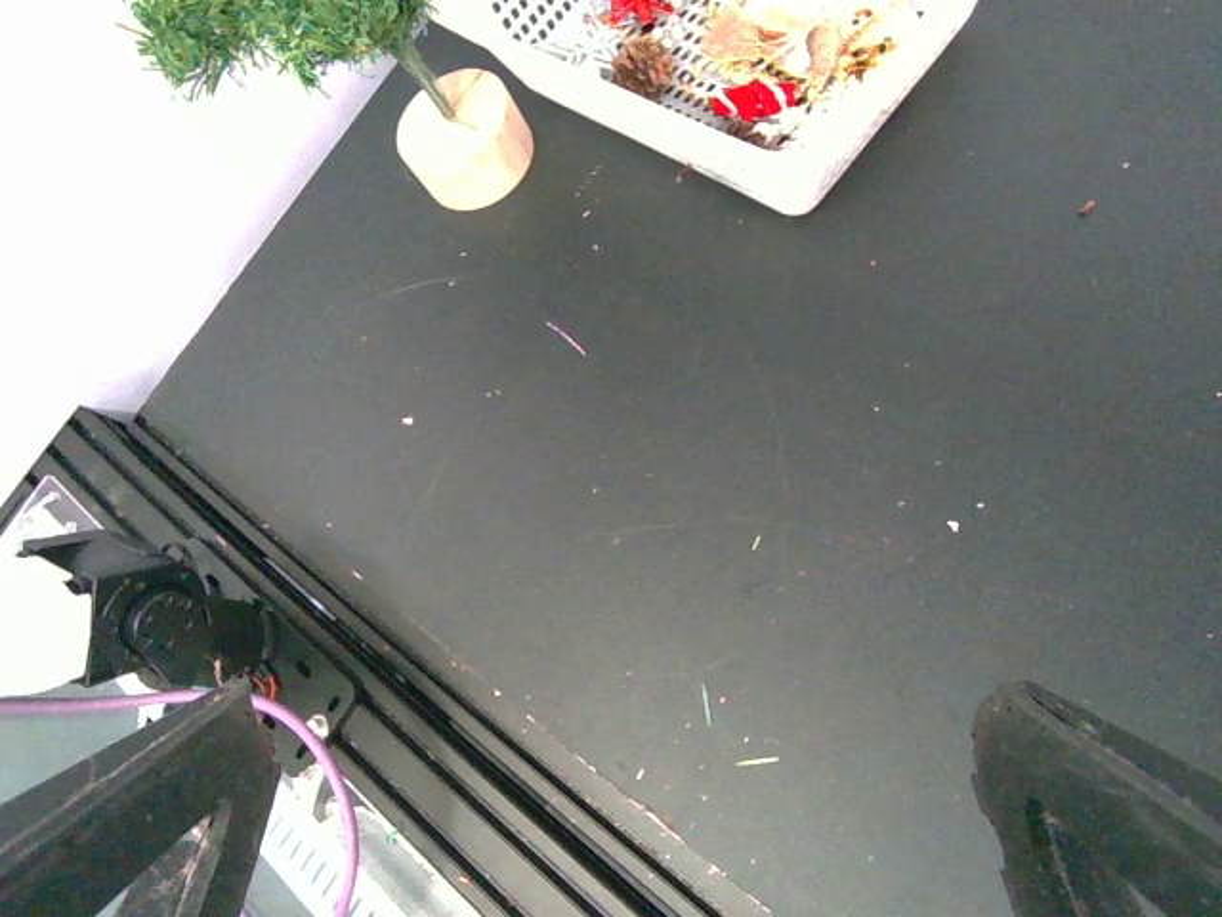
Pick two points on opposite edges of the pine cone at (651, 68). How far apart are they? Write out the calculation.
Actual size: about 4.4 cm
Edges: (618, 52), (673, 79)
Apparent size = sqrt((673 - 618)^2 + (79 - 52)^2) = 61 px
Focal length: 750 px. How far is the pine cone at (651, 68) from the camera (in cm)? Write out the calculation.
Depth = focal length * actual size / apparent size = 750 * 4.4 / 61 = 54.1 cm
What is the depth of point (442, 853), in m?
0.435
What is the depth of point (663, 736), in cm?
42.0
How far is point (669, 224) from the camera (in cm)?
52.8
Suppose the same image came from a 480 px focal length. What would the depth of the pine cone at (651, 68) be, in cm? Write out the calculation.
Depth = focal length * actual size / apparent size = 480 * 4.4 / 61 = 34.6 cm
